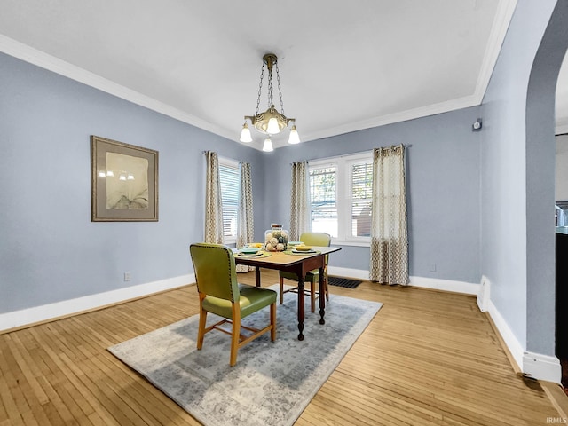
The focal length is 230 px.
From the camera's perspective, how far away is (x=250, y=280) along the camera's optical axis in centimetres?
420

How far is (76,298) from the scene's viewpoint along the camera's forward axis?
274cm

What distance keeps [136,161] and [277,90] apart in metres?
2.22

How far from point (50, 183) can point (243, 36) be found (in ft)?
8.54

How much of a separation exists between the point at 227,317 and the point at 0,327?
2.39 metres

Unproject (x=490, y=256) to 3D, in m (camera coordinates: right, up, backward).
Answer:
(2.39, -0.51, -2.69)

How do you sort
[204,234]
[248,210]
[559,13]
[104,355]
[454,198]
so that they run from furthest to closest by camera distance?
[248,210] > [204,234] > [454,198] > [104,355] > [559,13]

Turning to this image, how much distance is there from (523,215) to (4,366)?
3941 mm

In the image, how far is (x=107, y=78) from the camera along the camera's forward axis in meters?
2.91

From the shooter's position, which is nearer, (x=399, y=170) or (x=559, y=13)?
(x=559, y=13)

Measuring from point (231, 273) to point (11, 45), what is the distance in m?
3.17

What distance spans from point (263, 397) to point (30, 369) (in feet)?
5.81

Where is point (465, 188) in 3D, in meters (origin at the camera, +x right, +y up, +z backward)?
(2.65, 0.36, -3.38)

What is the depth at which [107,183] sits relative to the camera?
301cm

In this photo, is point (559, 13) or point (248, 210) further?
point (248, 210)

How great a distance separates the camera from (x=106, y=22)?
2.05 m

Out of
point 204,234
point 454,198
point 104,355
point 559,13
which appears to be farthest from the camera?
point 204,234

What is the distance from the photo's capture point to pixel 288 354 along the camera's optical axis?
6.23 ft

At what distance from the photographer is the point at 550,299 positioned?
4.94ft

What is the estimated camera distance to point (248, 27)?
6.89ft

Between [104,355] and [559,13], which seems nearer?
[559,13]

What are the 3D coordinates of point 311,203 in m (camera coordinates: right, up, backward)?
(0.57, 0.19, -4.86)

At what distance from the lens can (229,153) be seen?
4.74 meters
